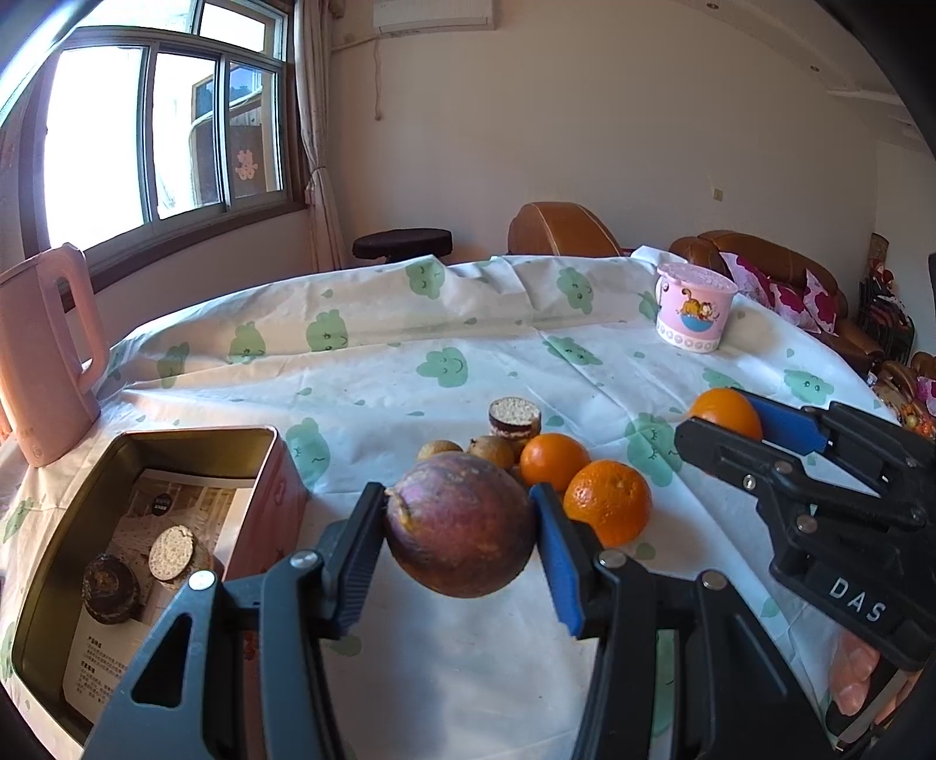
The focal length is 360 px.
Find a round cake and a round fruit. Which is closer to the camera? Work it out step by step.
Round cake: at (515, 417), depth ≈ 20.9 cm
Round fruit: at (461, 527), depth ≈ 9.0 cm
Compare the depths: 9.0 < 20.9
Closer: round fruit
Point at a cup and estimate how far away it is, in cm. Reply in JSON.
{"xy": [695, 316], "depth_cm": 32.0}
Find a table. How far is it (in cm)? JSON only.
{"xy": [410, 363], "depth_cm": 32.0}
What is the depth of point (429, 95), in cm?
171.5
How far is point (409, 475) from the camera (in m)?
0.106
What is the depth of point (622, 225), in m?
2.125
